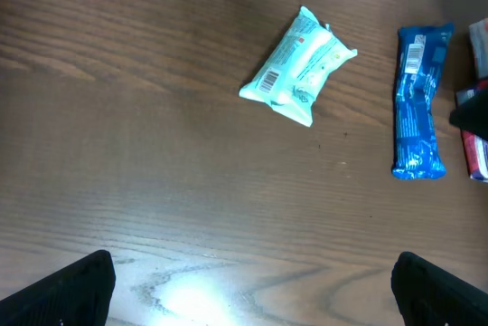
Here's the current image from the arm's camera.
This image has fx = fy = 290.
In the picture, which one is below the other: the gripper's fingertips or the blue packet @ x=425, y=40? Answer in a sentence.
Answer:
The gripper's fingertips appear below the blue packet @ x=425, y=40 in the picture.
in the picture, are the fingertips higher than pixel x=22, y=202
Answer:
No.
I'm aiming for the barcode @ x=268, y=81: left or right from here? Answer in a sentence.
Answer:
With the gripper as reference, the barcode @ x=268, y=81 sits to the right.
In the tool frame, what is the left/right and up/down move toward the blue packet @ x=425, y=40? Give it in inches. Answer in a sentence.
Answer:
The alignment correction needed for the blue packet @ x=425, y=40 in gripper coordinates is 8.4 in right and 2.0 in up.
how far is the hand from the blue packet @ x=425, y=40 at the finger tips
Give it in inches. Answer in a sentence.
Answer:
The blue packet @ x=425, y=40 sits 15.1 in from the gripper's fingertips.
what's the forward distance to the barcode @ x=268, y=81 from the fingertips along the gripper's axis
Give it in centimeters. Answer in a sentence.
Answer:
Measured along the approach axis, the fingertips are short of the barcode @ x=268, y=81 by 24.6 cm.
